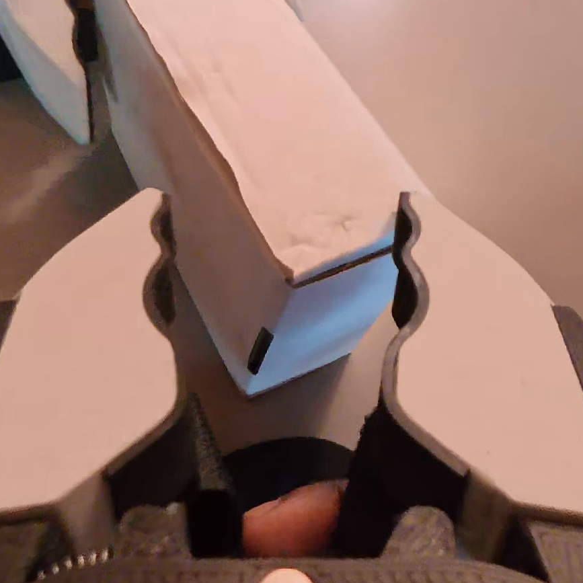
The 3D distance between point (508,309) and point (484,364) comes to 0.6 in.
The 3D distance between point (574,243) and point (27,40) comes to 10.8 in.
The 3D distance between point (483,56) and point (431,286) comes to 12.2 in.
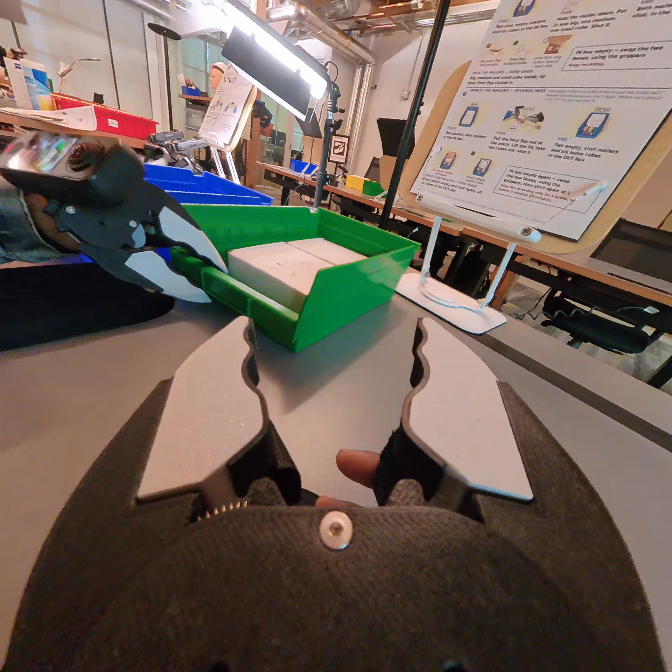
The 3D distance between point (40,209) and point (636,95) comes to 25.5 in.
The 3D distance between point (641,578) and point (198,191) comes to 31.2 in.
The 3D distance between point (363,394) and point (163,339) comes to 8.0 in.
